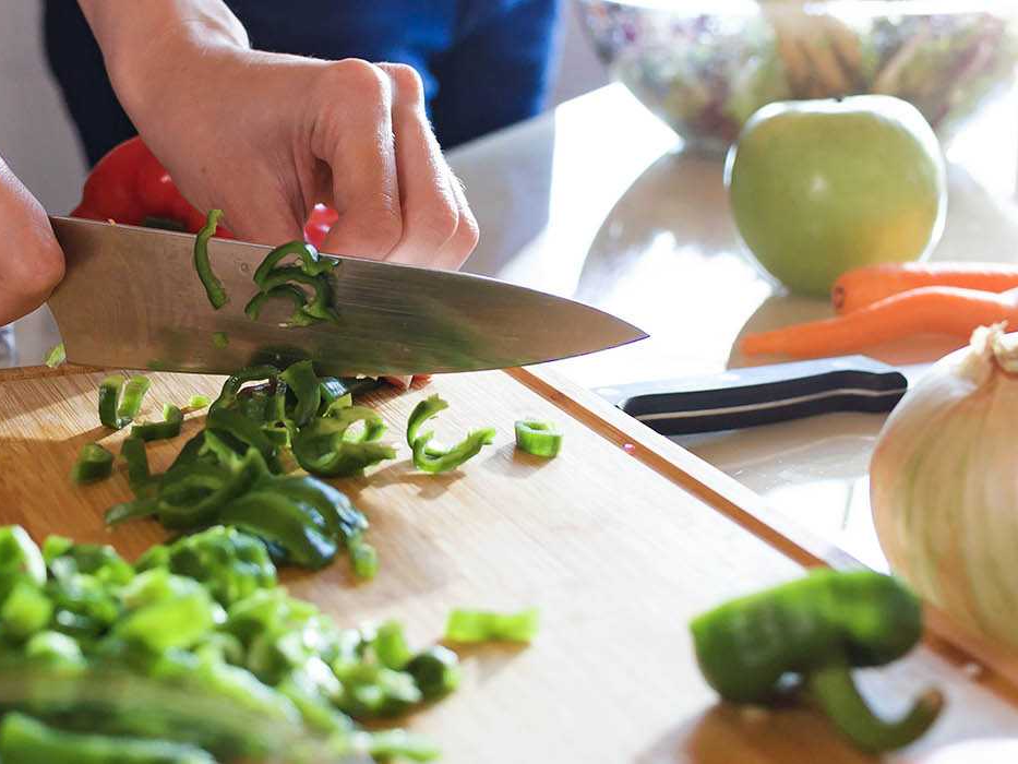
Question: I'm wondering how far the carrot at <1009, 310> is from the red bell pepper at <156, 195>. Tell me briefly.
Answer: Around 0.320 metres, point to point.

